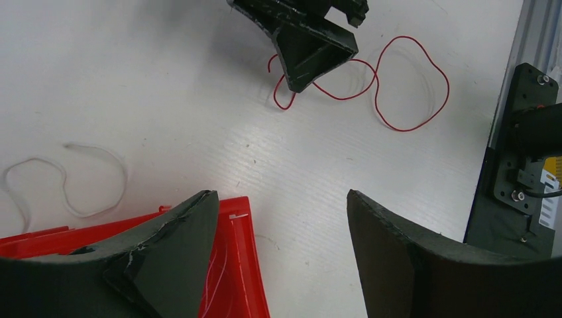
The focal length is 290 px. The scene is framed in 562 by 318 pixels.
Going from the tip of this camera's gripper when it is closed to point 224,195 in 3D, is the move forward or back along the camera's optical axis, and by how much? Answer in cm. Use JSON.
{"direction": "forward", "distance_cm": 12.1}

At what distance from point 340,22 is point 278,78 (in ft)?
0.336

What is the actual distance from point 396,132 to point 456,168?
91 millimetres

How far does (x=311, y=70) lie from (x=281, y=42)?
0.039 meters

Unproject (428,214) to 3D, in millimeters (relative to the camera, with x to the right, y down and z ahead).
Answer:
(163, 60, 326)

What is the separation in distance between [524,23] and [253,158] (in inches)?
17.24

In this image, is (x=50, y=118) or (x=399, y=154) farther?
(x=399, y=154)

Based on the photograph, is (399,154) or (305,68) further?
(399,154)

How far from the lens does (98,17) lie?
0.259 m

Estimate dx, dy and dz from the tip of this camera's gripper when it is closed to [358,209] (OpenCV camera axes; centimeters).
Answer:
(3.4, 0.3, -2.1)

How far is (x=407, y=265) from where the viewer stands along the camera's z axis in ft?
0.248

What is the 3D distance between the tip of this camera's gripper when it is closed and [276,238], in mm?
141

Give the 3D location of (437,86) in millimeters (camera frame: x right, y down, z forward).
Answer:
(186, -92, 350)

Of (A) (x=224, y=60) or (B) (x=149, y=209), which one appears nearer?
(B) (x=149, y=209)

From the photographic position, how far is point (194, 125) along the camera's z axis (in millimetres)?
271

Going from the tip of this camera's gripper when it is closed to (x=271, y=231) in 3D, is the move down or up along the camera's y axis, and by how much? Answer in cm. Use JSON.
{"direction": "down", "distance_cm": 4.9}

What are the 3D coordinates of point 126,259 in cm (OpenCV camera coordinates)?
(-3.6, 2.2, 6.5)

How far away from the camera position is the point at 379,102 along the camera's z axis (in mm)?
326

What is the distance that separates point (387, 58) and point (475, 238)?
23.8 cm

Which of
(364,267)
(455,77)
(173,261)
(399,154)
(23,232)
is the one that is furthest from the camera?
(455,77)

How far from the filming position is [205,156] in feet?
0.886

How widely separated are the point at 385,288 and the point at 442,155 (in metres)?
0.296

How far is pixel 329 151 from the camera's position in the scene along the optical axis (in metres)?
0.303

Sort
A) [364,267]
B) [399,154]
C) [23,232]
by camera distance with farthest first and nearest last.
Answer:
1. [399,154]
2. [23,232]
3. [364,267]

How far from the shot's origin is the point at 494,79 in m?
0.376

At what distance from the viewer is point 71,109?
0.804ft

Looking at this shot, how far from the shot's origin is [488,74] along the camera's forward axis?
374mm
